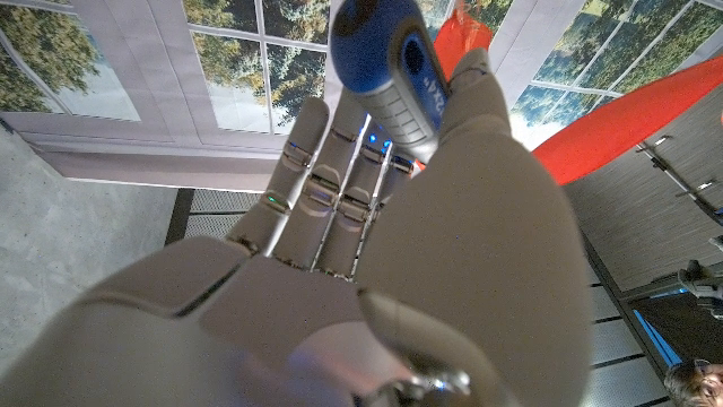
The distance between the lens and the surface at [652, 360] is 1.48 metres.
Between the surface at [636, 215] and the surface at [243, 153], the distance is 2.17 metres.
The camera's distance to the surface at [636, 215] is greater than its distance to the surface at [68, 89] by 1.06 metres.
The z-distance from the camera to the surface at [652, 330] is 1.47 metres.
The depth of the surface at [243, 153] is 0.65 metres.
